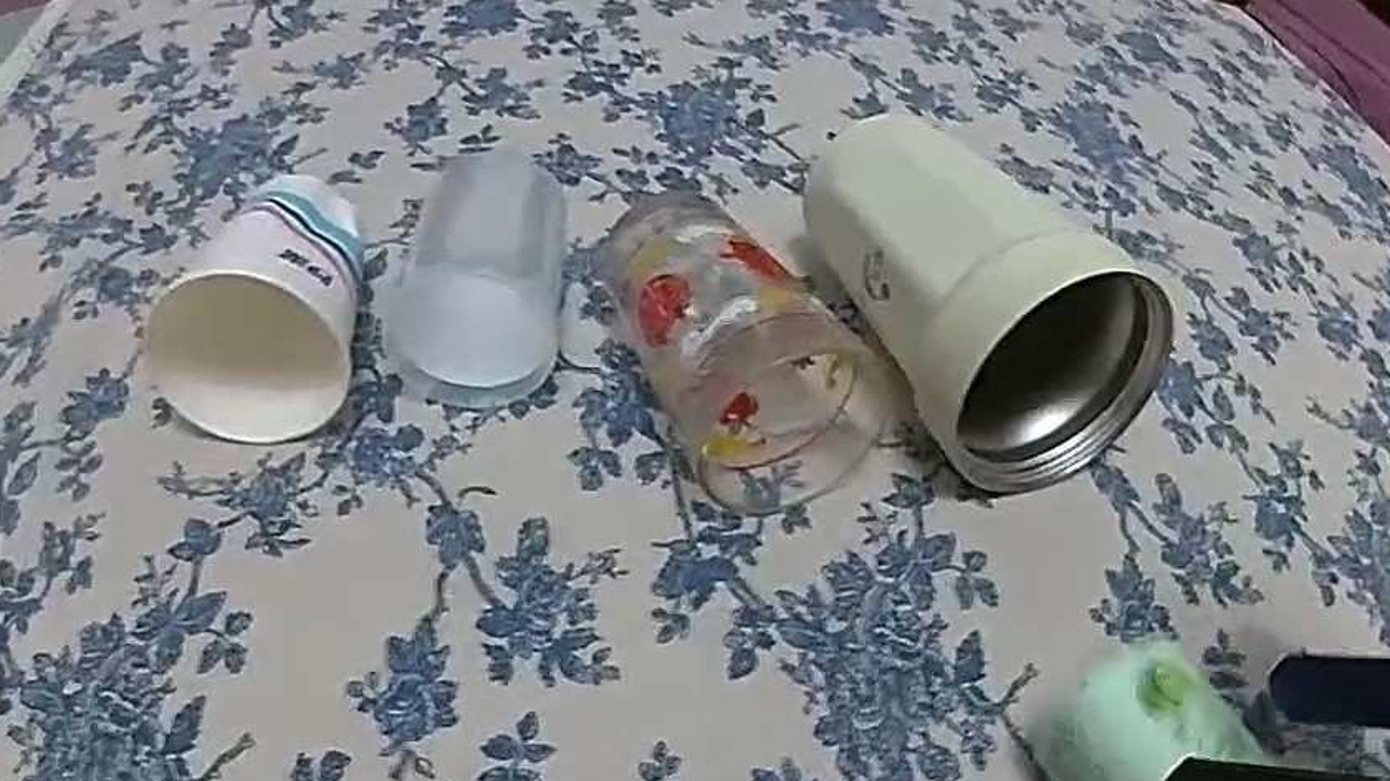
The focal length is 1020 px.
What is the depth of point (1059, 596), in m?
0.307
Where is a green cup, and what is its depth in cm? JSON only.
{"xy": [1140, 765], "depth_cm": 22.4}
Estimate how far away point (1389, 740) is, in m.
0.273
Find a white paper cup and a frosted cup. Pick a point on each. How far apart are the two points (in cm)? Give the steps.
White paper cup: pixel (263, 318), depth ≈ 30.8 cm
Frosted cup: pixel (482, 285), depth ≈ 33.3 cm
Gap across the image ≈ 7.0 cm
Depth gap = 33.3 − 30.8 = 2.5 cm
Total distance = √(gap across the image² + depth gap²) = √(7.0² + 2.5²) = 7.4 cm
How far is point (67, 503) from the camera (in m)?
0.321
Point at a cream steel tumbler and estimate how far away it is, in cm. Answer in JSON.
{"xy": [992, 310], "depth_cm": 27.7}
